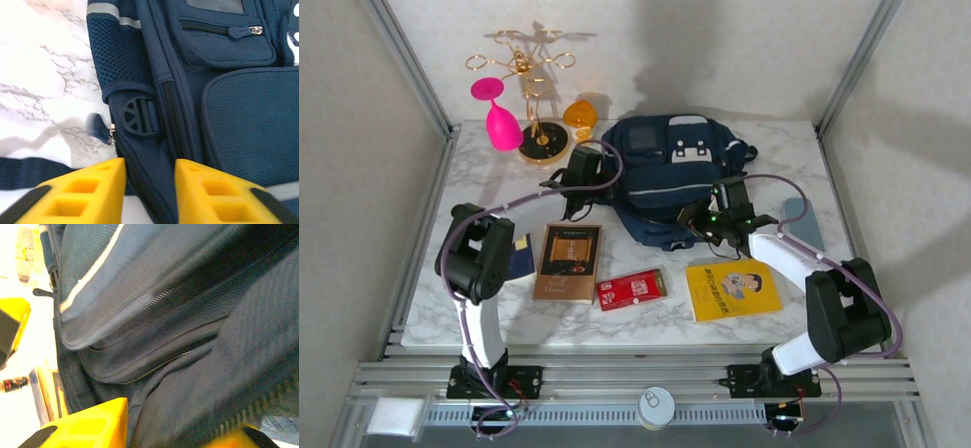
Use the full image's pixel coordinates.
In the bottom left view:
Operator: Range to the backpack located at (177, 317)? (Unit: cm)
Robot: about 11.5 centimetres
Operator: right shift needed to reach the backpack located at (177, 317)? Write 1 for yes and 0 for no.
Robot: 1
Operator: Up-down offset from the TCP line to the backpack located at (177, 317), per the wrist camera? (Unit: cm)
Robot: 3.5 centimetres up
